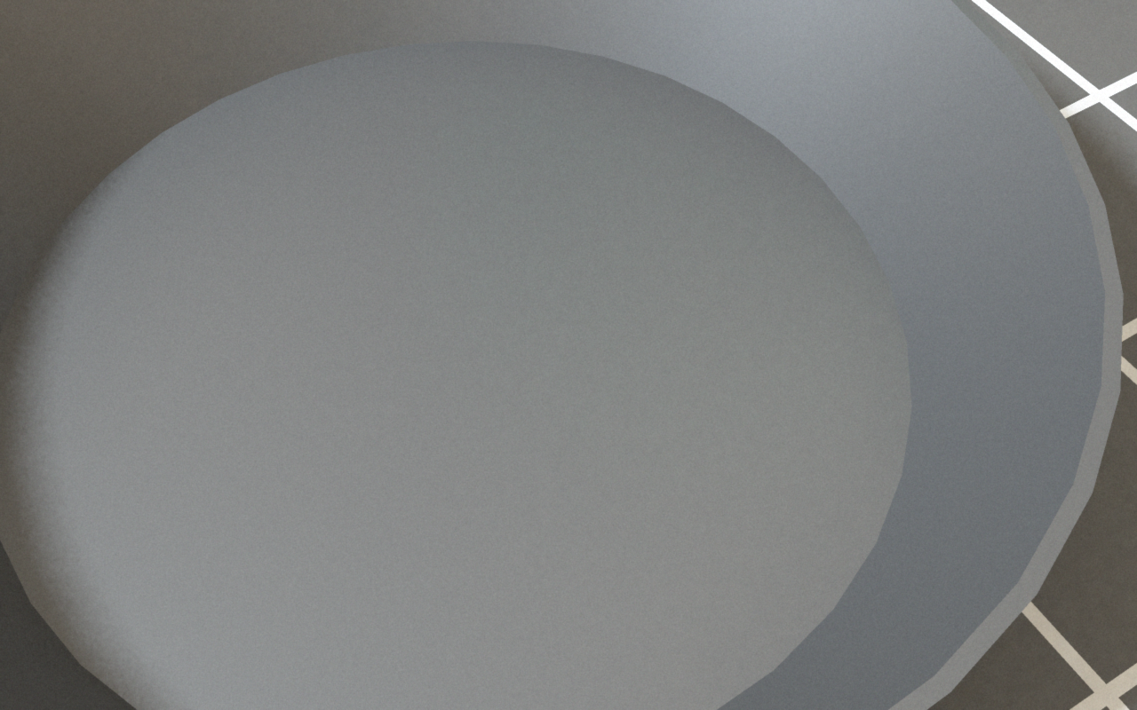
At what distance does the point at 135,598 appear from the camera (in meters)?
0.234

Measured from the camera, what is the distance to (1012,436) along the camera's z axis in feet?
0.736

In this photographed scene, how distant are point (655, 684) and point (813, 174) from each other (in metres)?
0.128

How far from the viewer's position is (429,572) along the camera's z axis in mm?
237

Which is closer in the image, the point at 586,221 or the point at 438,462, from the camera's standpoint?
the point at 438,462

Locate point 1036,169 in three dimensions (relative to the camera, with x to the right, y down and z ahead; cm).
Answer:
(8.9, -3.5, 24.9)

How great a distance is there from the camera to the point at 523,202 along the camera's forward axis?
11.47 inches

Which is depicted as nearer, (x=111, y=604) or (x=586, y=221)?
(x=111, y=604)

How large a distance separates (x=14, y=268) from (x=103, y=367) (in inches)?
1.32

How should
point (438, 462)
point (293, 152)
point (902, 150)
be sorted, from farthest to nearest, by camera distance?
point (293, 152) → point (902, 150) → point (438, 462)

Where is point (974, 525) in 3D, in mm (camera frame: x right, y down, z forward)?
(67, 28, 215)

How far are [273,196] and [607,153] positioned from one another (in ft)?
0.249

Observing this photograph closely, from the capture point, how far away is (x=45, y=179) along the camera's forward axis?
28.5cm

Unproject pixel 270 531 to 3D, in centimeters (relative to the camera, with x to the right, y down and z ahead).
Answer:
(-5.5, 3.3, 24.2)

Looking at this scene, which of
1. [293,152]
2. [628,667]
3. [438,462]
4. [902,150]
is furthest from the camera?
[293,152]

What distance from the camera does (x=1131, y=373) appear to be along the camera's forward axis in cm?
26.8

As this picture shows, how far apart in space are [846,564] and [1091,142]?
134 millimetres

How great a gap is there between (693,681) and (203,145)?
167 mm

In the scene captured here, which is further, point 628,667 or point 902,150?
point 902,150

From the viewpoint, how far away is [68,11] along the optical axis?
0.941ft

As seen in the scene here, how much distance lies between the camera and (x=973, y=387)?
24.3 cm

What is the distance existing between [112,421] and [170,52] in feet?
0.310

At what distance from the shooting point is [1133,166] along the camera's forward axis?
304mm
